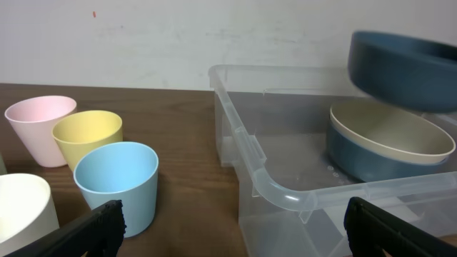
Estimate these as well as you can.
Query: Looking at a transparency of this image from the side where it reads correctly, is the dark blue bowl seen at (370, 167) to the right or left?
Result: right
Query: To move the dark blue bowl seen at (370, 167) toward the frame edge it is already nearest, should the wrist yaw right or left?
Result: left
